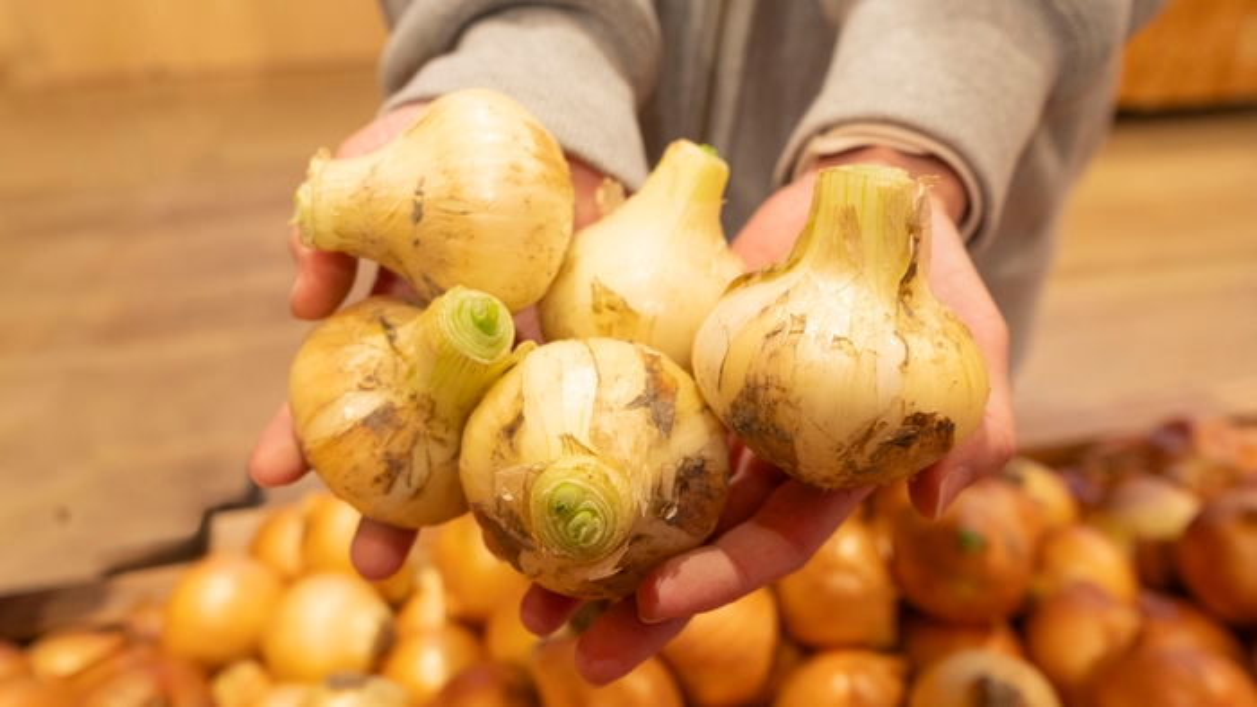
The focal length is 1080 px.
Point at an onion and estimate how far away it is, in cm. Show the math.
Position in the image: (844, 341)
Opposite edges: (826, 485), (870, 165)
Size in the image = √((870 − 826)² + (485 − 165)²) = 323 px
True size ≈ 9.0 cm
Depth = focal length × true size ÷ size in the image = 1080 × 9.0 ÷ 323 = 30.1 cm
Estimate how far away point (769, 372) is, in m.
0.298
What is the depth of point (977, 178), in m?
0.430
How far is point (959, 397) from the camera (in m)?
0.299
